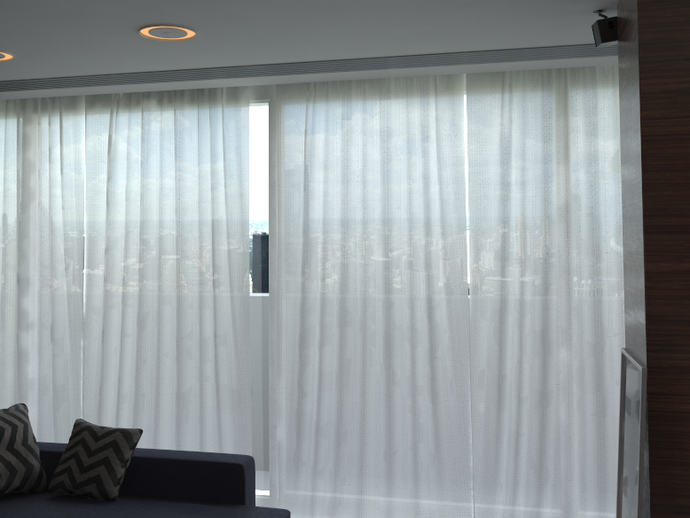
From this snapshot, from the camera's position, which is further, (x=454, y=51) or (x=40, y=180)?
(x=40, y=180)

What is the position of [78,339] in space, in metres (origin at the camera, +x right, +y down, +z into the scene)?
(-1.69, 0.51, 4.95)

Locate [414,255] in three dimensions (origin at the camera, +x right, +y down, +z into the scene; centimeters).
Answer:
(39, -2, 444)

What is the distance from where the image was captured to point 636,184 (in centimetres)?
271

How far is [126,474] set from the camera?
13.7ft

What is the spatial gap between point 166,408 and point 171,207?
123 centimetres

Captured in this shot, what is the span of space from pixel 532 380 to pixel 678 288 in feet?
6.13

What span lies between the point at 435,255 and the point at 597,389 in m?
1.10

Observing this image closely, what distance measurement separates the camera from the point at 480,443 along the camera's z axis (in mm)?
4407

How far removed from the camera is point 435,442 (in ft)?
14.5

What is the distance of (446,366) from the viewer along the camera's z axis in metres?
4.45

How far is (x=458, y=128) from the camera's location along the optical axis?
4.37 meters

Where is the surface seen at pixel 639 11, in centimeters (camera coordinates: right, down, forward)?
(98, -82, 258)

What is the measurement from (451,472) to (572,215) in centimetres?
156

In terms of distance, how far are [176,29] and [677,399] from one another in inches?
95.2

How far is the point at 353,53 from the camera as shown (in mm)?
3818

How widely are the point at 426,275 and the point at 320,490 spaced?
4.56 feet

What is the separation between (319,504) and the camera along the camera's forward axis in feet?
15.1

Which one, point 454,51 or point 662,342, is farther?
point 454,51

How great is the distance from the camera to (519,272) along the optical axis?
4.33 m

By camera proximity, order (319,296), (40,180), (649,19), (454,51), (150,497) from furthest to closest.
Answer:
(40,180)
(319,296)
(150,497)
(454,51)
(649,19)

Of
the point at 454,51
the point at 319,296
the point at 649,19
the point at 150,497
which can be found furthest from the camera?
the point at 319,296

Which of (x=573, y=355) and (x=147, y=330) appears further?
(x=147, y=330)
